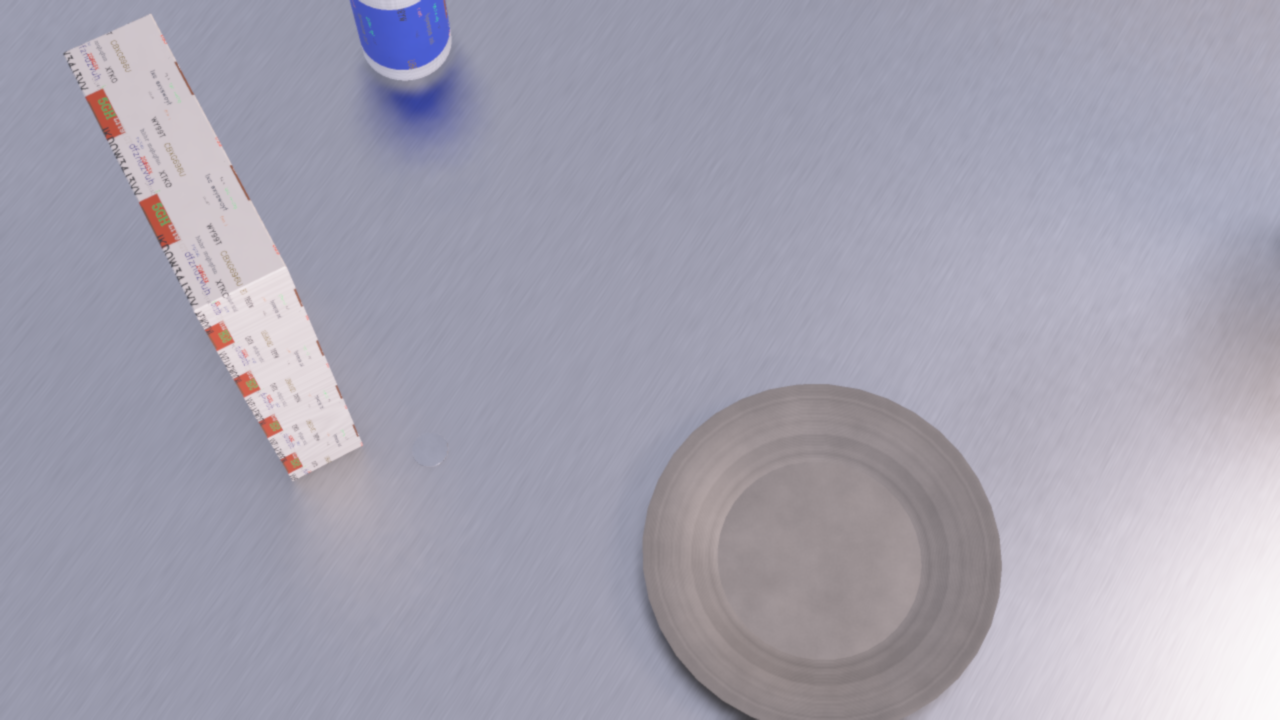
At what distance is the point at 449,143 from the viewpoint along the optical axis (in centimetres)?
128.6

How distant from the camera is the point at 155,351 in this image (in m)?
1.221

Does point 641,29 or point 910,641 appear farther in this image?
point 641,29

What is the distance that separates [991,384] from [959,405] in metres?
0.029

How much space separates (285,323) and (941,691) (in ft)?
1.593

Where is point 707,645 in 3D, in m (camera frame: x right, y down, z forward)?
(0.045, 0.189, 1.134)

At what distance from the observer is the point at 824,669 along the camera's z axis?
1.137 m

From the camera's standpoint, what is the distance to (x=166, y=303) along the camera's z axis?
1.235 meters

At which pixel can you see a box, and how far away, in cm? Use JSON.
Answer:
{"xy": [215, 242], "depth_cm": 92.4}

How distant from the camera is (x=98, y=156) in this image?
4.193ft

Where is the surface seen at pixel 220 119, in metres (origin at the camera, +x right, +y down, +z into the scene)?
(-0.316, -0.181, 1.291)

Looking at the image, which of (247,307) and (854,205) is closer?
(247,307)

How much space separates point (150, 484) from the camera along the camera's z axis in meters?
1.185

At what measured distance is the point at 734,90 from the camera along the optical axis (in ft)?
4.284

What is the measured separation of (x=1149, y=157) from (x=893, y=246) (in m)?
0.211

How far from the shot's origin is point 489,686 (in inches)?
44.75

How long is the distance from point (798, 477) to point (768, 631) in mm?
111
